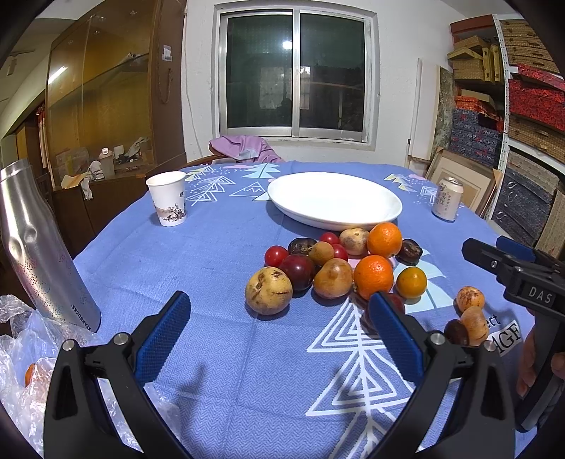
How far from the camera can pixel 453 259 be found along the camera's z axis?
0.268m

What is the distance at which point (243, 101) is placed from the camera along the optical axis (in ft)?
4.606

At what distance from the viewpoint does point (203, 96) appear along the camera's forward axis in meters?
1.233

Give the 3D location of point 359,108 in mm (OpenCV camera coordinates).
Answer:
(611, -941, 1373)

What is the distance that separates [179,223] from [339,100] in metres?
1.525

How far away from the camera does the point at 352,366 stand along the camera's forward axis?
0.152m

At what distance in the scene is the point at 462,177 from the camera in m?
1.004

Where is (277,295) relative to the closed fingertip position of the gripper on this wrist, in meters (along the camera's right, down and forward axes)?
(-0.001, 0.021, 0.056)

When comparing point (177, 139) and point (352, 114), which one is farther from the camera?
point (352, 114)

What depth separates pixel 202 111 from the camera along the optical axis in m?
1.292

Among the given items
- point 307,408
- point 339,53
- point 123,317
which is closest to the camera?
point 307,408

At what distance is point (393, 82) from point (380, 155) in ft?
1.959

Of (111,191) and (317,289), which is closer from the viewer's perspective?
(317,289)

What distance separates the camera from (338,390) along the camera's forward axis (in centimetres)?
13.3

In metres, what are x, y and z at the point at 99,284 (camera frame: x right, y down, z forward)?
(-0.245, 0.072, 0.216)

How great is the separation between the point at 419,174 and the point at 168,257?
72.02 inches

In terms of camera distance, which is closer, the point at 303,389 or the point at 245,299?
the point at 303,389

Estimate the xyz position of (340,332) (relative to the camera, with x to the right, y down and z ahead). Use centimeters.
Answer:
(5.9, 9.4, 18.4)

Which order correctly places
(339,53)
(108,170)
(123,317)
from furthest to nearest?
(339,53) > (108,170) > (123,317)

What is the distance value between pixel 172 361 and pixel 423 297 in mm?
278

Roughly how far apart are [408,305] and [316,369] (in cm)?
12.9

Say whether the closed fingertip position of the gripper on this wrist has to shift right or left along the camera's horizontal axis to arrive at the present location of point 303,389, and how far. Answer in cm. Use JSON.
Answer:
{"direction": "right", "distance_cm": 1.9}

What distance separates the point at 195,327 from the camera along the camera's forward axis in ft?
0.609

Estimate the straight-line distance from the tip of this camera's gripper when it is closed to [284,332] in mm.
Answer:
81

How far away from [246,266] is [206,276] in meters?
0.053

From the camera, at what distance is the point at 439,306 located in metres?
0.195

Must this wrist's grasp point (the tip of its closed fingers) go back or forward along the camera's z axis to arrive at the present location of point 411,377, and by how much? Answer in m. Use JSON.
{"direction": "back", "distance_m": 0.076}
